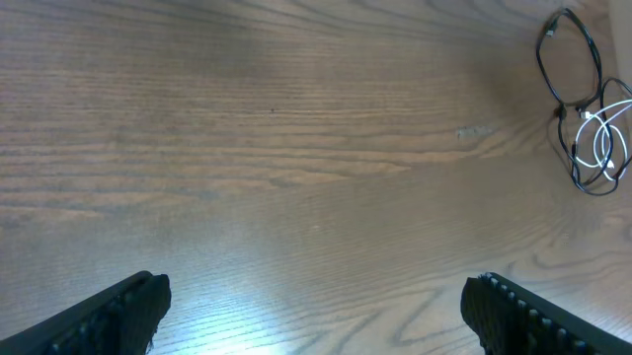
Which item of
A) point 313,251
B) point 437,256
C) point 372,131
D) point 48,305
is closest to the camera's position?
point 48,305

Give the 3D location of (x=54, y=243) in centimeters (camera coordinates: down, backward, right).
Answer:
(6.0, -28.9, -24.0)

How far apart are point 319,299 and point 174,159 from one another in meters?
0.23

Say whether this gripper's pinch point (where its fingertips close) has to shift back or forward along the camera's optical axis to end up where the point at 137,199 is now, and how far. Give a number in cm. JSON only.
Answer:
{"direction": "forward", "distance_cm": 22.3}

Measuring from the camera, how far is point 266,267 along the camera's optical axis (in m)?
0.37

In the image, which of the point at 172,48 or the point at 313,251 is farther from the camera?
the point at 313,251

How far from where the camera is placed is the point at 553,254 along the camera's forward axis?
581mm

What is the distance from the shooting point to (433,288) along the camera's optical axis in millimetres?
462

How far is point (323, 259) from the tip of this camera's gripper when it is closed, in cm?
30.8

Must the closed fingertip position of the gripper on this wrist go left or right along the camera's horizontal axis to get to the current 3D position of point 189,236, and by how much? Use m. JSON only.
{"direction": "left", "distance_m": 0.135}

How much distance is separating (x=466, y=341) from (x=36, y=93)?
61.3 cm

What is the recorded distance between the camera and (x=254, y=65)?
0.38 m

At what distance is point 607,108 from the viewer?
0.70m

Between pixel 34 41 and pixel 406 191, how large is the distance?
0.44m

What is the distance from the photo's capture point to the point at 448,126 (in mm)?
498

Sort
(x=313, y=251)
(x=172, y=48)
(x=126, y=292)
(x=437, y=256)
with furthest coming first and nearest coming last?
(x=437, y=256) > (x=313, y=251) > (x=172, y=48) > (x=126, y=292)

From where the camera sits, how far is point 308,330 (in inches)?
15.03

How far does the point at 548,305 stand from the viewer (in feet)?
0.24

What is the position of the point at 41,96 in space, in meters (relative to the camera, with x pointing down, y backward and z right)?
(-0.076, -0.293, -0.255)

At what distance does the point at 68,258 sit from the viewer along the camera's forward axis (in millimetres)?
292

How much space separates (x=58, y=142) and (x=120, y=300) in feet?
0.98

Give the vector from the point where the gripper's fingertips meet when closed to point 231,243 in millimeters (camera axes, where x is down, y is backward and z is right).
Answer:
(38, -258, -95)

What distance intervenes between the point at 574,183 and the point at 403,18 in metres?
0.47

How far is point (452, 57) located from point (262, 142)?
0.35 meters

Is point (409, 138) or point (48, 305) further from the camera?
point (409, 138)

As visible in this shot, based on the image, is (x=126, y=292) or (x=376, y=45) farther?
(x=376, y=45)

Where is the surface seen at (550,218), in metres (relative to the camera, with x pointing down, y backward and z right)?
(0.075, -0.585, 0.428)
